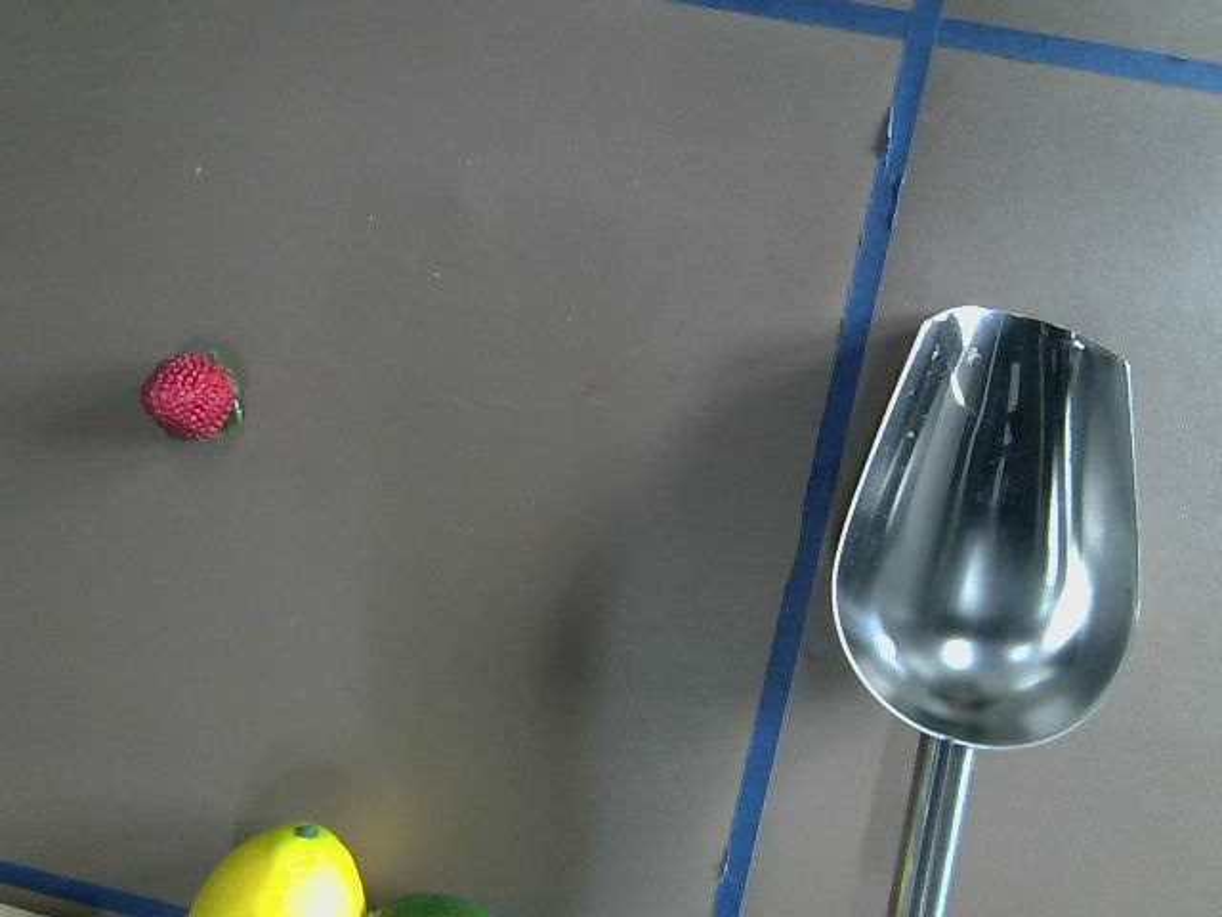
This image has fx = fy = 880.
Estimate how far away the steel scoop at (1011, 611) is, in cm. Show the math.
Physical span ≈ 10.0 cm
Edge pixels: (833, 611), (1137, 611)
Span in the image = 1137 − 833 = 304 px
Depth = focal length × physical span ÷ span in the image = 880 × 10.0 ÷ 304 = 28.9 cm
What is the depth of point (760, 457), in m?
0.33
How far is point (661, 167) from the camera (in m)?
0.32
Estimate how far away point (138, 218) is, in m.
0.34
